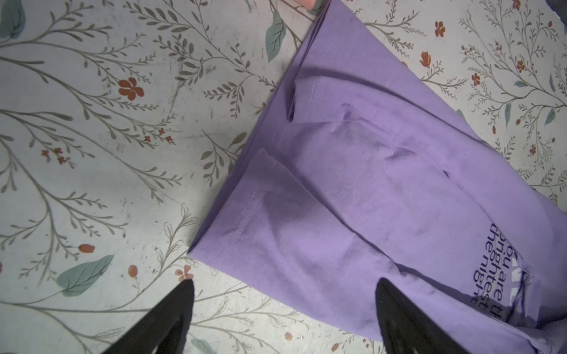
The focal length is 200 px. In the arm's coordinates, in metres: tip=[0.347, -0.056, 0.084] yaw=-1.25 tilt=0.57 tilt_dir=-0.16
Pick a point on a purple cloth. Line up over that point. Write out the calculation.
Purple cloth: pixel (367, 189)
Going straight down, the gripper lands at: (256, 247)
Offset right in the image ≈ 0.105 m
Offset up in the image ≈ 0.042 m
Image right, in the arm's axes = (cos(yaw), sin(yaw)) = (cos(-1.25), sin(-1.25)) = (0.315, -0.949)
Image up, in the arm's axes = (-sin(yaw), cos(yaw)) = (0.949, 0.315)
Move = offset right × image right + offset up × image up = 0.105 × (0.315, -0.949) + 0.042 × (0.949, 0.315) = (0.073, -0.086) m
Target = tip + move = (0.347, -0.056) + (0.073, -0.086) = (0.420, -0.142) m
Distance to move = √(0.073² + (-0.086)²) = 0.113 m
Already lined up (within 0.02 m)? 0.113 ≥ 0.02, so no
